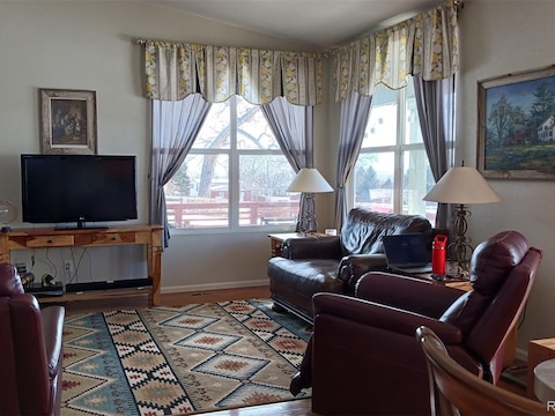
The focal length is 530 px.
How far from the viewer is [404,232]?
13.6 ft

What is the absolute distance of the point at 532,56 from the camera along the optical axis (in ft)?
11.8

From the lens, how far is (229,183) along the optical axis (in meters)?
5.81

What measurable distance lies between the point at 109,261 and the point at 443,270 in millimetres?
3374

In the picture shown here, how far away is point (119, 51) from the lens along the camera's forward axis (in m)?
5.18

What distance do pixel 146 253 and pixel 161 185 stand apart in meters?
0.73

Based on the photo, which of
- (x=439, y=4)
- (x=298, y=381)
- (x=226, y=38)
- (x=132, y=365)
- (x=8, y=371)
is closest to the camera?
(x=8, y=371)

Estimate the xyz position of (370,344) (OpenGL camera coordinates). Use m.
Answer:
(0.41, -0.61, -2.39)

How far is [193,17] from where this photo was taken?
215 inches

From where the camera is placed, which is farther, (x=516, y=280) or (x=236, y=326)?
(x=236, y=326)

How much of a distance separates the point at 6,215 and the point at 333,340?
3628mm

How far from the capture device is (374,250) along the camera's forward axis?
4.37m

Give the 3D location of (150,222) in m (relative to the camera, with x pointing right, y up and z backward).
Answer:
(-1.29, -0.15, -5.34)

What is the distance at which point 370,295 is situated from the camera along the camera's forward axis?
117 inches

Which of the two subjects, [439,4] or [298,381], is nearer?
[298,381]

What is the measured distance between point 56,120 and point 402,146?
3311mm

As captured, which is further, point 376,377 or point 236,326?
point 236,326

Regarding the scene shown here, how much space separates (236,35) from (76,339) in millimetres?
3486

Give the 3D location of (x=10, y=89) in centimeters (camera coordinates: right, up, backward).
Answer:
(-249, 111, -483)

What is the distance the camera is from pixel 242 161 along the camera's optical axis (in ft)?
19.2

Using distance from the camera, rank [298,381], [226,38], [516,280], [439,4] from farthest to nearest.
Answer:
[226,38], [439,4], [298,381], [516,280]

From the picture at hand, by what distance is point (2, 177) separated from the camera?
15.9 ft

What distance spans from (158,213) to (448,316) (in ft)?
11.8
